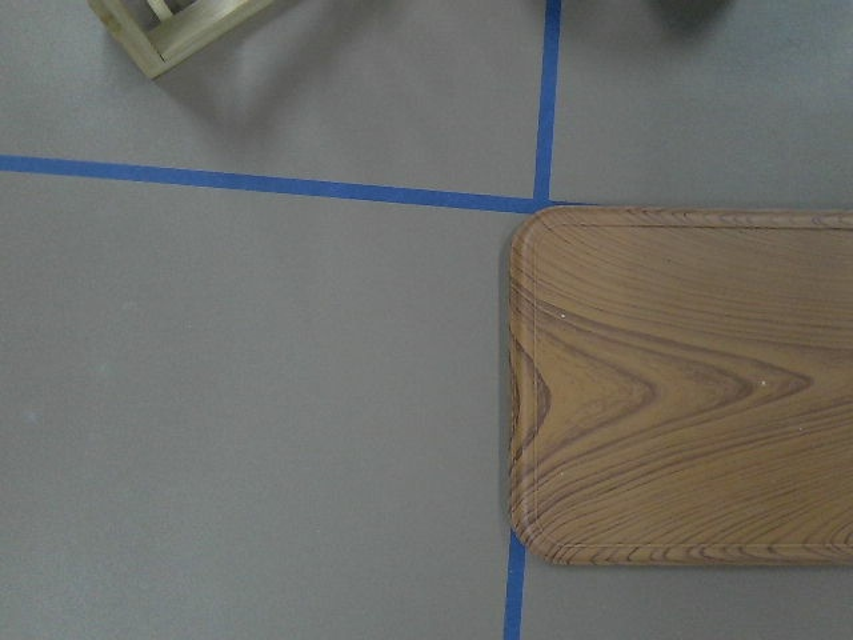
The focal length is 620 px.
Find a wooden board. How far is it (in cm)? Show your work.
Position in the image: (683, 340)
Edges: (681, 211), (681, 563)
Size in the image = 563 − 211 = 352 px
Physical size ≈ 21.1 cm
Depth = focal length × physical size / size in the image = 620 × 21.1 / 352 = 37.2 cm
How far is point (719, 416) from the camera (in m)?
0.371
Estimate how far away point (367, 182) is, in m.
0.394
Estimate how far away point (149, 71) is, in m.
0.387
